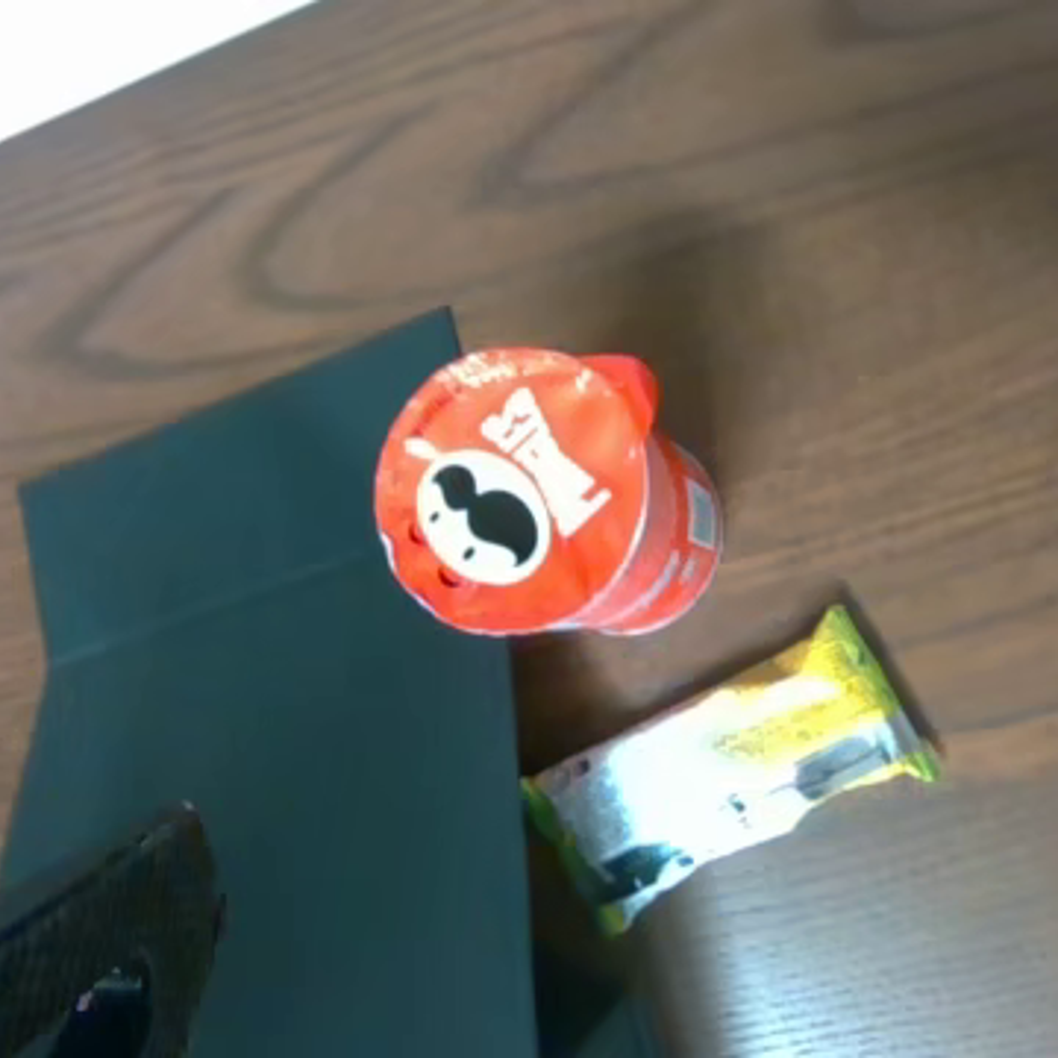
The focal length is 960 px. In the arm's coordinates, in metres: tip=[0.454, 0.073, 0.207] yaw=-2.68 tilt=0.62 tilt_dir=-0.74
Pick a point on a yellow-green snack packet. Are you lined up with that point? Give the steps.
Yellow-green snack packet: at (712, 777)
Spot straight below the gripper: (826, 736)
Offset right in the image ≈ -0.034 m
Offset up in the image ≈ -0.013 m
Image right, in the arm's axes = (cos(yaw), sin(yaw)) = (cos(-2.68), sin(-2.68)) = (-0.895, -0.445)
Image up, in the arm's axes = (-sin(yaw), cos(yaw)) = (0.445, -0.895)
Move = offset right · image right + offset up · image up = -0.034 · (-0.895, -0.445) + (-0.013) · (0.445, -0.895) = (0.025, 0.027) m
Target = tip + move = (0.454, 0.073) + (0.025, 0.027) = (0.479, 0.100) m
Length of the move = √(0.025² + 0.027²) = 0.037 m
Lined up (within 0.02 m)? 0.037 ≥ 0.02, so no
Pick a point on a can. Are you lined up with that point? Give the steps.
Can: at (548, 518)
Spot straight below the gripper: (826, 736)
Offset right in the image ≈ -0.059 m
Offset up in the image ≈ 0.055 m
Image right, in the arm's axes = (cos(yaw), sin(yaw)) = (cos(-2.68), sin(-2.68)) = (-0.895, -0.445)
Image up, in the arm's axes = (-sin(yaw), cos(yaw)) = (0.445, -0.895)
Move = offset right · image right + offset up · image up = -0.059 · (-0.895, -0.445) + 0.055 · (0.445, -0.895) = (0.077, -0.023) m
Target = tip + move = (0.454, 0.073) + (0.077, -0.023) = (0.531, 0.050) m
Length of the move = √(0.077² + (-0.023)²) = 0.080 m
Lined up (within 0.02 m)? 0.080 ≥ 0.02, so no
